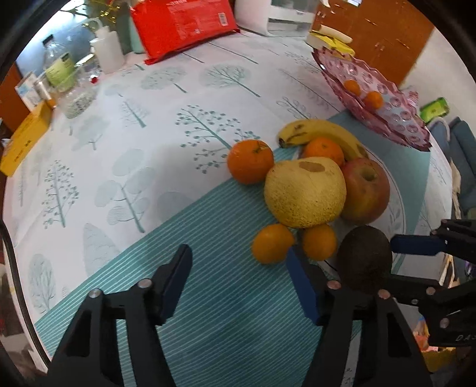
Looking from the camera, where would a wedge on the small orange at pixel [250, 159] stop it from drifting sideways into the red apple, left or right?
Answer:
right
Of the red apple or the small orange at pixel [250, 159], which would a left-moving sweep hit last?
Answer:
the small orange
